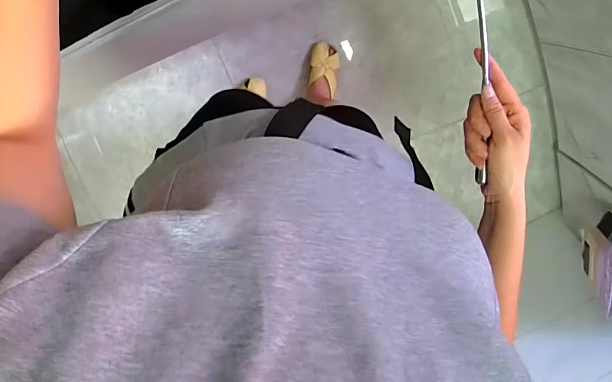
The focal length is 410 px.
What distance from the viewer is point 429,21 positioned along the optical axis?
1306 millimetres

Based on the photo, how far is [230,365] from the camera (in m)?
0.17

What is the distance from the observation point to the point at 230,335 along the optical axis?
0.18m

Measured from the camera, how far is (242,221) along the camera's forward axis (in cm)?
21.6

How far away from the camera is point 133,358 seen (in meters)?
0.16

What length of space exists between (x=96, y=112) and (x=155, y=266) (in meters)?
1.49

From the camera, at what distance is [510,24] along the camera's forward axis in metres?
1.23

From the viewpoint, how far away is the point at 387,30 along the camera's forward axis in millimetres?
1281

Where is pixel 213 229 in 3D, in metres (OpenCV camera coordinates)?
(-0.047, 0.020, 0.210)

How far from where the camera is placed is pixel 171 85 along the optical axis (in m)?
1.39

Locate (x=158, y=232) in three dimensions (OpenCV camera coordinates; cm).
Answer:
(-7.5, 2.3, 20.3)

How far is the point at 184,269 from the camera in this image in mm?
197

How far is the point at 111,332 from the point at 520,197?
412mm

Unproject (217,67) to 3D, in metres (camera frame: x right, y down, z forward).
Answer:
(-0.297, -0.421, 1.336)
